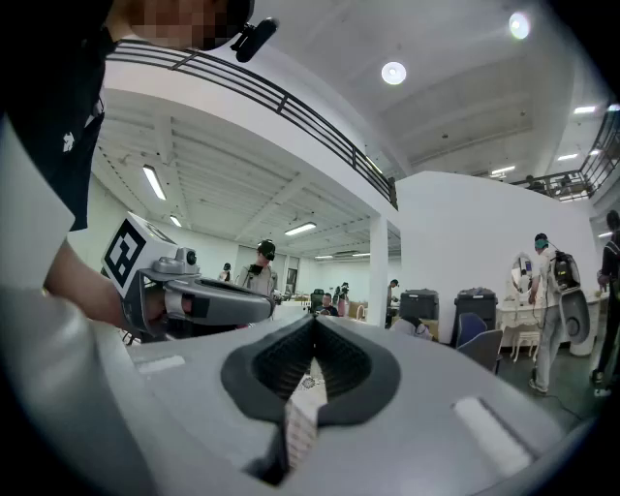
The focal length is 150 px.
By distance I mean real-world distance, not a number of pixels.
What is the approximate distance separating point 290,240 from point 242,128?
4549mm

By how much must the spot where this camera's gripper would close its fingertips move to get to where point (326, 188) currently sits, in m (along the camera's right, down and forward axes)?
(0.189, -0.855, 1.900)

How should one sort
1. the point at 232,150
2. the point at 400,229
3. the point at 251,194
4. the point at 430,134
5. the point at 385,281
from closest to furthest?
the point at 232,150 → the point at 385,281 → the point at 251,194 → the point at 400,229 → the point at 430,134

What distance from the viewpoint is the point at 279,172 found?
2.051 meters

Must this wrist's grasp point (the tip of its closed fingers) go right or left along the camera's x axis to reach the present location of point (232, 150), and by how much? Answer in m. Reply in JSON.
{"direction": "left", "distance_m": 1.073}

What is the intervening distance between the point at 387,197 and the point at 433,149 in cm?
386.5

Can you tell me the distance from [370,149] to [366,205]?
4.135 metres

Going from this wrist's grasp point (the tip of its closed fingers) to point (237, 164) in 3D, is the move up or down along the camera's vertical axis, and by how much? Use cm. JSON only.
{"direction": "up", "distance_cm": 123.5}

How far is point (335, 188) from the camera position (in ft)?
6.467

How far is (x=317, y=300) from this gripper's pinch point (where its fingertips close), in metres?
4.829

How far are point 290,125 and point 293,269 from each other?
5691 millimetres

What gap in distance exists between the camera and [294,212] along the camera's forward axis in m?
3.261

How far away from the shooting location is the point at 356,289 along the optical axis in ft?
20.212

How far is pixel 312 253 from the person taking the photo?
636.4 cm

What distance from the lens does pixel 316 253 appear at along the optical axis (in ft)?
20.835

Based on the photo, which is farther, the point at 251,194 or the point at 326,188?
the point at 251,194

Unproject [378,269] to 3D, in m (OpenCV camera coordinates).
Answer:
(1.065, 0.424, 2.294)

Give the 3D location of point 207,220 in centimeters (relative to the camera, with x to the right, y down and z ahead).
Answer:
(-339.7, -76.6, 403.1)

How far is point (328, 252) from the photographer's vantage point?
6302 millimetres

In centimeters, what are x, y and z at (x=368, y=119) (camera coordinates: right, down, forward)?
(154.5, -355.0, 325.8)

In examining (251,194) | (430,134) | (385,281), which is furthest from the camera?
(430,134)

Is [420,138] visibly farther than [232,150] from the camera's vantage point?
Yes

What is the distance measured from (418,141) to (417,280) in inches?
202.03

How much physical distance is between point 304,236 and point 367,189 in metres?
3.102

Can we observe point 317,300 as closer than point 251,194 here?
No

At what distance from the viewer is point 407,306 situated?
1927 millimetres

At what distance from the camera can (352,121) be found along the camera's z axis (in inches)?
127.66
